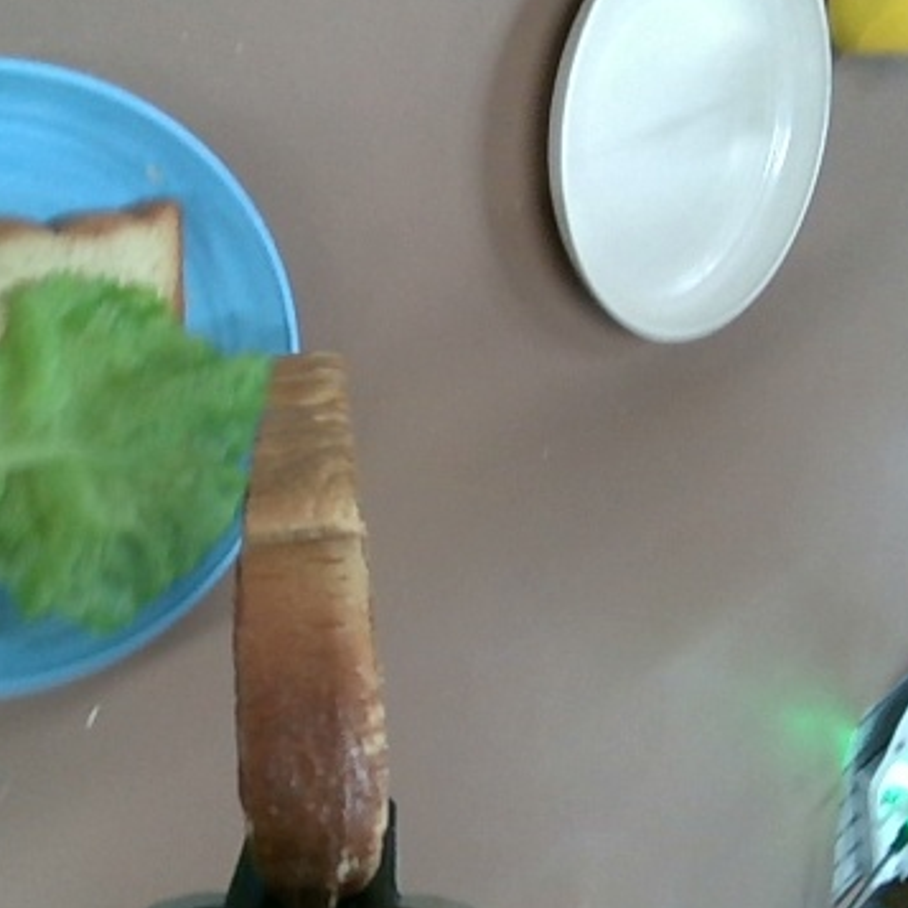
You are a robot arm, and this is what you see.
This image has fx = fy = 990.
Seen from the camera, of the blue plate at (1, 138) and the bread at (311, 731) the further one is the blue plate.
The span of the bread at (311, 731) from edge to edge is 1.7 centimetres.
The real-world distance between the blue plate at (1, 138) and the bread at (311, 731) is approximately 25.4 centimetres.
